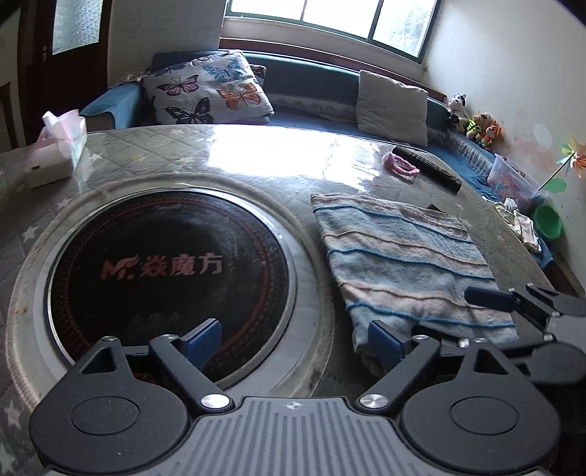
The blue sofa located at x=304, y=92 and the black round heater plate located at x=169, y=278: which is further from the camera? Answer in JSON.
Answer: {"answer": "blue sofa"}
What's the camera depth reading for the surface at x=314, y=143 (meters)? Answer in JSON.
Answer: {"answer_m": 0.457}
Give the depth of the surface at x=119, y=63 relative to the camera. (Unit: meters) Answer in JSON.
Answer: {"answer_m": 1.157}
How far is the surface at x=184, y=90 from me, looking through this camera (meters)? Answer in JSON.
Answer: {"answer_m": 1.095}
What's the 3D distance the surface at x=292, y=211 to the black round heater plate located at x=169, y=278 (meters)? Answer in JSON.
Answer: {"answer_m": 0.154}
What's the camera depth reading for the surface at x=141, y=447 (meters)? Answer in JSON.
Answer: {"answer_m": 0.039}
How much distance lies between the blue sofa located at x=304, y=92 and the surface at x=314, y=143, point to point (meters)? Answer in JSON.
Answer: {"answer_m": 1.405}
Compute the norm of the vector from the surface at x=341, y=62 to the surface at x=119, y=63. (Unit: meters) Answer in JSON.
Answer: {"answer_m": 1.668}
